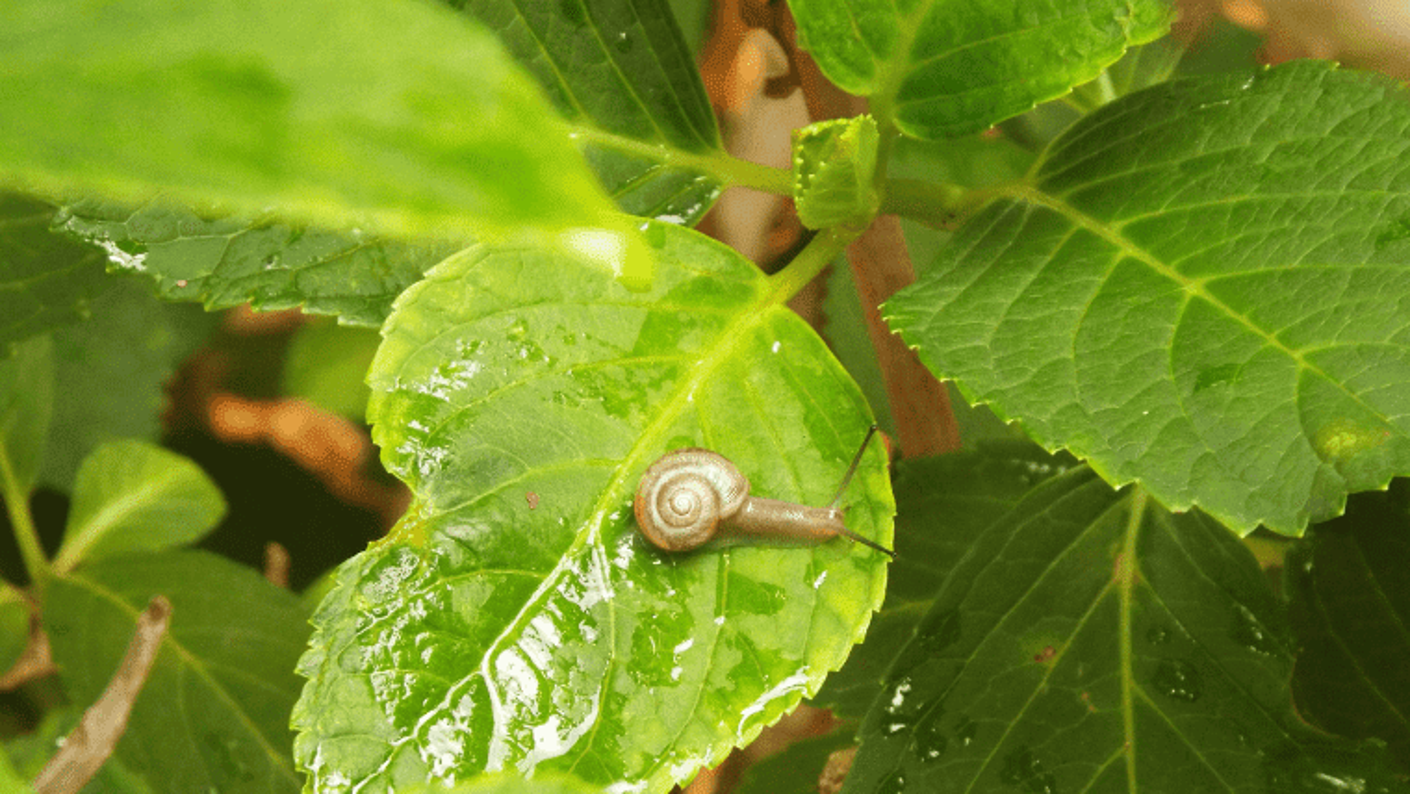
Input: I need to know which of the snail shell at pixel (689,498) and the shaded background leaf at pixel (136,503) is farther from the camera.
Output: The shaded background leaf
Input: Estimate depth: the green stem at pixel (694,160). Report lengths in cm.
Output: 20.3 cm
Input: At what distance from the camera does the surface at (806,405) appear, in cm?
Output: 18.2 cm
Input: Tell me if the surface at (1316,353) is nearer to the camera than 7 cm. (Y/N)
Output: N
Input: what depth is the surface at (43,288) at
Report lengths in cm.
Output: 24.0 cm
Input: How far is the surface at (1401,23) from where the picture was taken, in cm?
Output: 17.5 cm
Input: I need the actual distance from the green stem at pixel (694,160) to the shaded background leaf at pixel (136,503), not the on-screen one. Report lengths in cm.
Output: 15.5 cm
